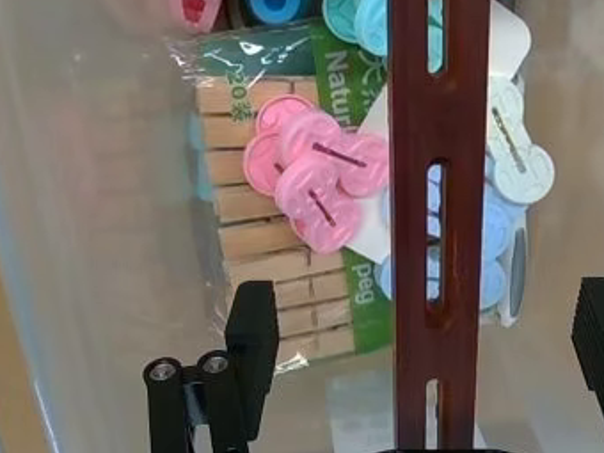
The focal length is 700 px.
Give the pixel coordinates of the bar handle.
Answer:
(439, 68)

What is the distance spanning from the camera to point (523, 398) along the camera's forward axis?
0.31m

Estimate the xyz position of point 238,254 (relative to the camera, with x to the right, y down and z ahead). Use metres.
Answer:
(-0.026, 0.012, 0.295)

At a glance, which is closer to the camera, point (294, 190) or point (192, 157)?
point (294, 190)

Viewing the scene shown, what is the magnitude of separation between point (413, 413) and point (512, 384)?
6.66 inches

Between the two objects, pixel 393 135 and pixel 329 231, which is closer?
pixel 393 135

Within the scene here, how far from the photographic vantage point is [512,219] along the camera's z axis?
0.920 ft

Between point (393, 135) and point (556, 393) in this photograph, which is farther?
point (556, 393)

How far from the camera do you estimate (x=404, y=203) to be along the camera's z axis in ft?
0.50

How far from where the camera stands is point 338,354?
318 mm

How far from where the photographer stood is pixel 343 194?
27.1cm

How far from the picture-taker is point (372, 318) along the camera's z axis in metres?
0.31

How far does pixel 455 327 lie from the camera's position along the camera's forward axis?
160mm

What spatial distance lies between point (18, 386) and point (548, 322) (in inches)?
10.62

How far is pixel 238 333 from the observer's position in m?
0.17

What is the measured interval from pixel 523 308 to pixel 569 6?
15.2 centimetres

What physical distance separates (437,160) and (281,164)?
0.397 feet

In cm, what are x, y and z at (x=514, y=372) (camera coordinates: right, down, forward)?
(10.2, 7.0, 32.5)
